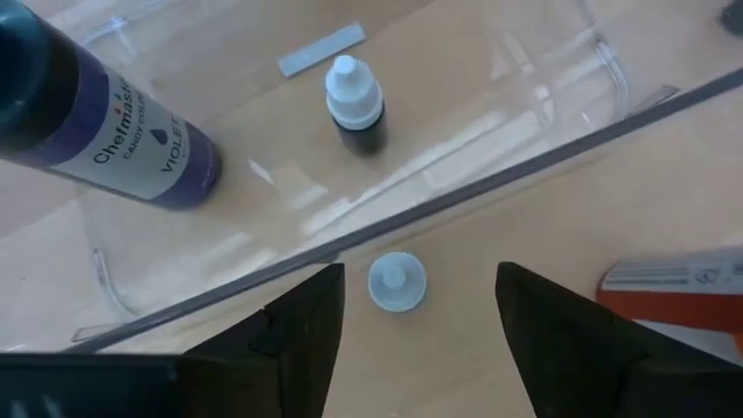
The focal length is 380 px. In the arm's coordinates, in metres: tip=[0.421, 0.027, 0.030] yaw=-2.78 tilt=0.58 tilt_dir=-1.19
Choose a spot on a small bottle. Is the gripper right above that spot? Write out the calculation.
Small bottle: at (354, 98)
Going straight down, the gripper lands at: (403, 284)
Error right in the image ≈ -0.016 m
Error up in the image ≈ 0.054 m
Image right, in the arm's axes = (cos(yaw), sin(yaw)) = (cos(-2.78), sin(-2.78)) = (-0.935, -0.354)
Image up, in the arm's axes = (-sin(yaw), cos(yaw)) = (0.354, -0.935)
Move = error right × image right + error up × image up = -0.016 × (-0.935, -0.354) + 0.054 × (0.354, -0.935) = (0.034, -0.045) m
Target = tip + move = (0.421, 0.027) + (0.034, -0.045) = (0.455, -0.018) m
Length of the move = √(0.034² + (-0.045)²) = 0.056 m
Lined up (within 0.02 m)? 0.056 ≥ 0.02, so no
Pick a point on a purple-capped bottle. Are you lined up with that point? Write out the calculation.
Purple-capped bottle: at (86, 129)
Going straight down, the gripper lands at: (403, 284)
Error right in the image ≈ -0.081 m
Error up in the image ≈ 0.036 m
Image right, in the arm's axes = (cos(yaw), sin(yaw)) = (cos(-2.78), sin(-2.78)) = (-0.935, -0.354)
Image up, in the arm's axes = (-sin(yaw), cos(yaw)) = (0.354, -0.935)
Move = error right × image right + error up × image up = -0.081 × (-0.935, -0.354) + 0.036 × (0.354, -0.935) = (0.088, -0.005) m
Target = tip + move = (0.421, 0.027) + (0.088, -0.005) = (0.509, 0.022) m
Length of the move = √(0.088² + (-0.005)²) = 0.088 m
Lined up (within 0.02 m)? 0.088 ≥ 0.02, so no
